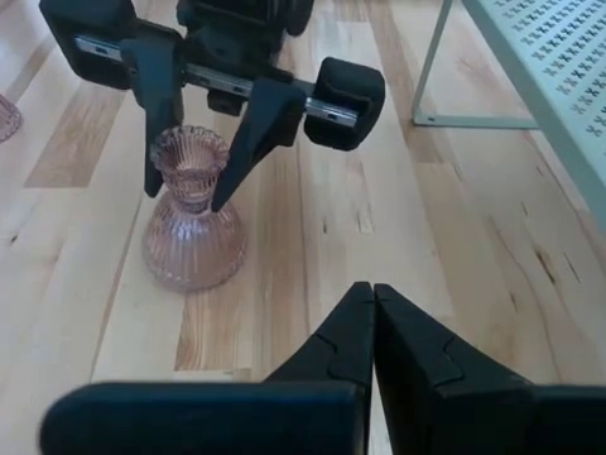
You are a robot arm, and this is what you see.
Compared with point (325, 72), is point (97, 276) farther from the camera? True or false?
true

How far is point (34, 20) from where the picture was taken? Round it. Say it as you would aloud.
forty-eight centimetres

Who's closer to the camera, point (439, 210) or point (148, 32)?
point (148, 32)

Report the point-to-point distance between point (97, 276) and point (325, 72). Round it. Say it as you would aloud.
nineteen centimetres

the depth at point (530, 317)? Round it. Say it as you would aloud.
twenty-six centimetres

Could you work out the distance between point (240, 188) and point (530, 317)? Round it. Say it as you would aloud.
twenty-three centimetres

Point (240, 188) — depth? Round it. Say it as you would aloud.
thirty-two centimetres

